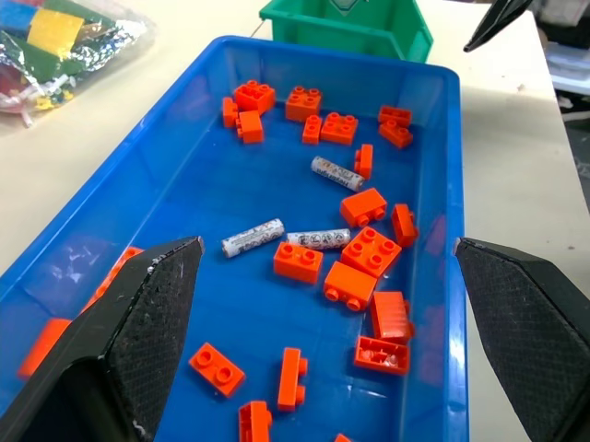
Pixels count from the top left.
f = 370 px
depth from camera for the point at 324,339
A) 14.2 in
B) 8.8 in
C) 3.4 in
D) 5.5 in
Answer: B) 8.8 in
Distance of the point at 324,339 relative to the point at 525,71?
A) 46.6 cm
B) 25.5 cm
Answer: A) 46.6 cm
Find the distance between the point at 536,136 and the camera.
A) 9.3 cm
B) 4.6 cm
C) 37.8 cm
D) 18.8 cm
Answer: C) 37.8 cm
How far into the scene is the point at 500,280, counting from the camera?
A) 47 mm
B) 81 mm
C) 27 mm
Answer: B) 81 mm
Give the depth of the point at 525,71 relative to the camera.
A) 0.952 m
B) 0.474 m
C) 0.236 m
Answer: B) 0.474 m
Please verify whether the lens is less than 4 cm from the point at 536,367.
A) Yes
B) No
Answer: B) No
